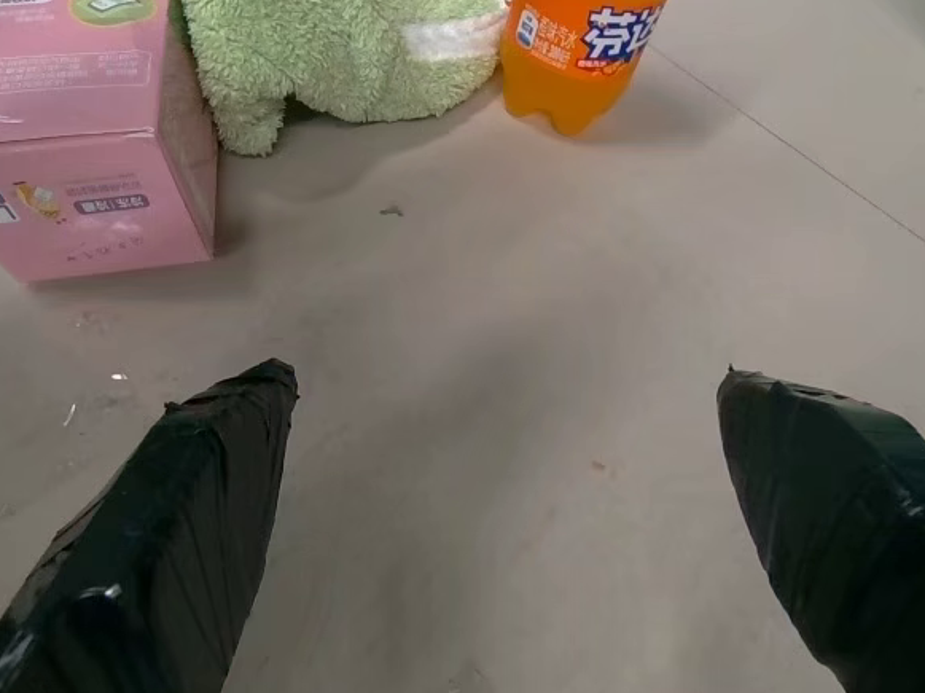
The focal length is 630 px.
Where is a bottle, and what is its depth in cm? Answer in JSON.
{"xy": [591, 34], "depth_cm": 23.5}
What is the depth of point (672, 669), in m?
0.159
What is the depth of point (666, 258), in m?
0.248
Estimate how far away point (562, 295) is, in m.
0.227
